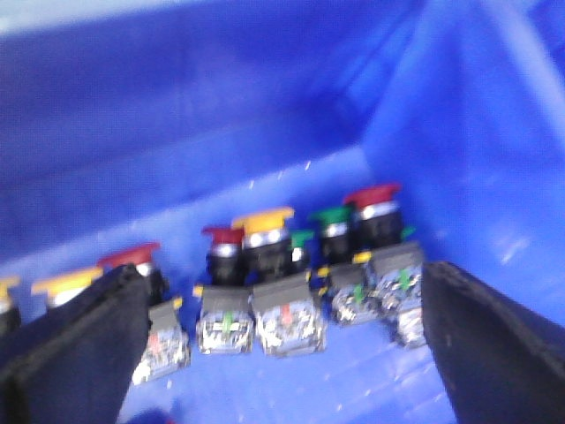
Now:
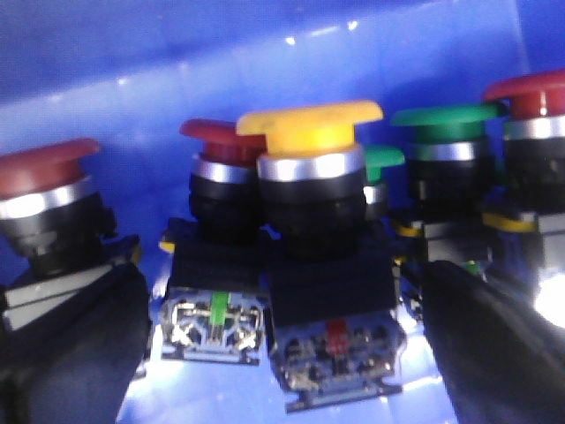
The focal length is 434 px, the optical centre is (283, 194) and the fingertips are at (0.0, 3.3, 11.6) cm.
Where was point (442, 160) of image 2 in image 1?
[332, 236]
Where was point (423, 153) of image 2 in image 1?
[323, 233]
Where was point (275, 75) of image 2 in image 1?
[245, 201]
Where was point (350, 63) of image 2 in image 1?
[281, 192]
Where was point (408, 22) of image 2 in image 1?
[309, 171]
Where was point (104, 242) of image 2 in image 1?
[164, 295]
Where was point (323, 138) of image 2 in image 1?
[271, 222]
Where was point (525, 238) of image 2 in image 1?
[370, 263]
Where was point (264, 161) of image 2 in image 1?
[244, 238]
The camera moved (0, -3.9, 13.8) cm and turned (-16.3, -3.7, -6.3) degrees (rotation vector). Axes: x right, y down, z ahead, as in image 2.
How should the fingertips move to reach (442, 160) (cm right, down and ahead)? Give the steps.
Same point in image 1: (332, 236)
Lens distortion: small
With the camera's turn undone = (332, 236) rotated by (16.3, 3.7, 6.3) degrees = (363, 118)
Disparity in x = 363 - 442 = -79 px
Pixels from centre = 363 - 283 = 80 px
Depth = (focal length * move right - pixels from centre * move ahead) / disparity = (434 * 0 - 80 * 13.8) / (-79) = (0 - 1104) / (-79) = -1104 / (-79) = 14.0 cm
Right of the camera = (x - centre x) * depth / focal length = (442 - 283) * 14.0 / 434 = 5.1 cm
Down from the camera = (y - centre y) * depth / focal length = (160 - 194) * 14.0 / 434 = -1.1 cm
Offset = (right, down, depth) - fingertips = (5.1, -1.1, 14.0) - (0.0, 3.3, 11.6) = (5.1, -4.4, 2.4) cm
Between the fingers? no
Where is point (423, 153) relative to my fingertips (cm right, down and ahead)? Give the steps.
Same point in image 1: (323, 233)
Lens distortion: small
With the camera's turn undone = (323, 233) rotated by (16.3, 3.7, 6.3) degrees = (355, 114)
Disparity in x = 355 - 423 = -68 px
Pixels from centre = 355 - 283 = 72 px
Depth = (focal length * move right - pixels from centre * move ahead) / disparity = (434 * 0 - 72 * 13.8) / (-68) = (0 - 993.6) / (-68) = -993.6 / (-68) = 14.6 cm
Right of the camera = (x - centre x) * depth / focal length = (423 - 283) * 14.6 / 434 = 4.7 cm
Down from the camera = (y - centre y) * depth / focal length = (153 - 194) * 14.6 / 434 = -1.4 cm
Offset = (right, down, depth) - fingertips = (4.7, -1.4, 14.6) - (0.0, 3.3, 11.6) = (4.7, -4.7, 3.0) cm
Between the fingers? no
